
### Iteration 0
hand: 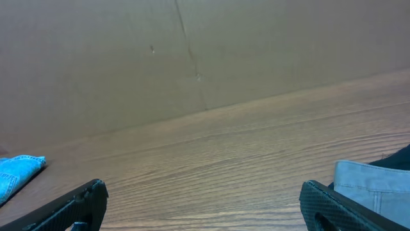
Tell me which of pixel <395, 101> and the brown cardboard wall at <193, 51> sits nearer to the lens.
pixel <395, 101>
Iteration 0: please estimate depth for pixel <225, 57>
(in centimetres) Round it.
around 57 cm

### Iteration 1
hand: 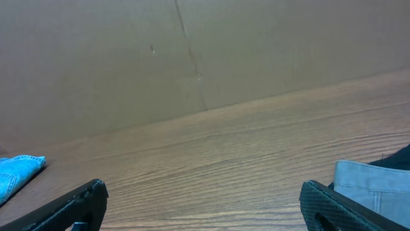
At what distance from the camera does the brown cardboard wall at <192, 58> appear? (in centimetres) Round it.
around 58 cm
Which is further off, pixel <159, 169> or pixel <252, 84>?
pixel <252, 84>
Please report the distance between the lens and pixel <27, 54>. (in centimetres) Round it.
around 61 cm

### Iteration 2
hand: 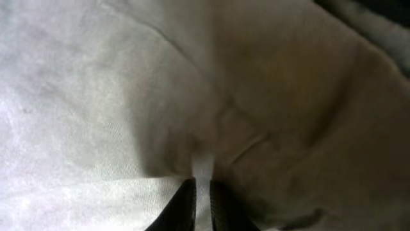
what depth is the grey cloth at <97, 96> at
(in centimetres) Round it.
around 9 cm
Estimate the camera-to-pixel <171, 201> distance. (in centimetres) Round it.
around 7 cm

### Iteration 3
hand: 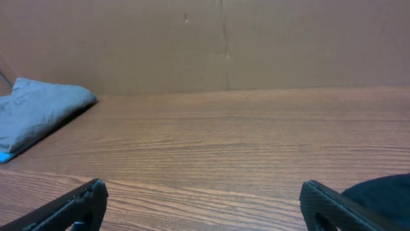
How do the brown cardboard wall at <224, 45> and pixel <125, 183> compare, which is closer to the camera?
pixel <125, 183>
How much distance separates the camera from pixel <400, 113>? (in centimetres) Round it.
around 41 cm
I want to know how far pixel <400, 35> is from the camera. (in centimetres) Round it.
around 47 cm

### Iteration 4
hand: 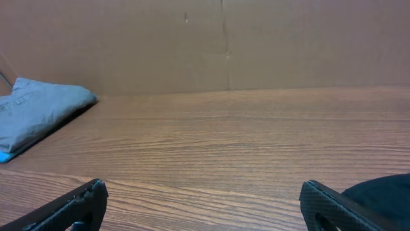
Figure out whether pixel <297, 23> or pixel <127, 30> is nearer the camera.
pixel <297, 23>
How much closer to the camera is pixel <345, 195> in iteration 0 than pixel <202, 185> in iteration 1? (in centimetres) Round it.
11 cm
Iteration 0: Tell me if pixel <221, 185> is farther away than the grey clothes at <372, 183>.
yep
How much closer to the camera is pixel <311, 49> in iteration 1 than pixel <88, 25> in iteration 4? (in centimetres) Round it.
9 cm
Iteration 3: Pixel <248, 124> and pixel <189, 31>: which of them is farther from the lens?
pixel <189, 31>
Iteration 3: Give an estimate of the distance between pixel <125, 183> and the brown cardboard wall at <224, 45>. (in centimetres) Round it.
around 42 cm
